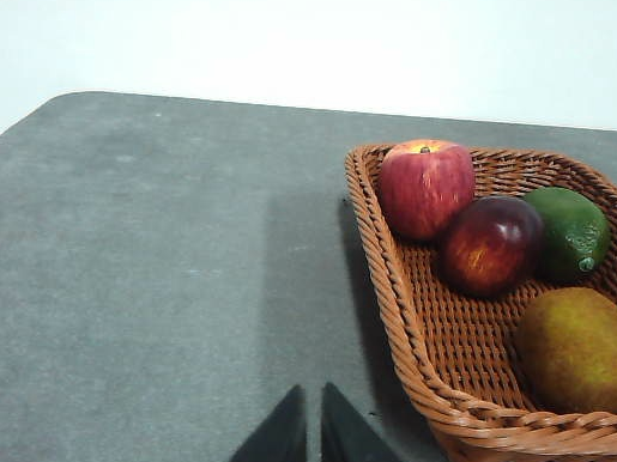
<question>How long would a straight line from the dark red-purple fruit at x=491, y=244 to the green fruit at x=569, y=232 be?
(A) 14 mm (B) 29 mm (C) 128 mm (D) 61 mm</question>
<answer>D</answer>
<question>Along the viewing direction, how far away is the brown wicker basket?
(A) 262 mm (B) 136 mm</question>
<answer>A</answer>
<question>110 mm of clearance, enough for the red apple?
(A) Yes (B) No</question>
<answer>A</answer>
